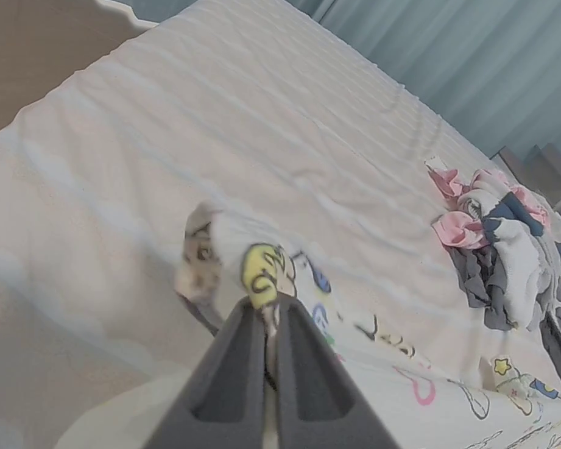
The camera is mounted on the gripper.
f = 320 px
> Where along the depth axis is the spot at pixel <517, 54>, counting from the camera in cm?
109.8 centimetres
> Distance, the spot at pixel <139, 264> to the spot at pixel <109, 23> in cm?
124.0 centimetres
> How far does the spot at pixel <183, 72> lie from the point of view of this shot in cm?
35.0 centimetres
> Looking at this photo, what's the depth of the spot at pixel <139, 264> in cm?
20.8 centimetres
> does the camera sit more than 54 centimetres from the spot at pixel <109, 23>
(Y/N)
Y
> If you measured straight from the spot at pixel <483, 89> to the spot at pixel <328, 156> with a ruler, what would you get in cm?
133.1 centimetres
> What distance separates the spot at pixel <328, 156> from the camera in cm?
42.7 centimetres
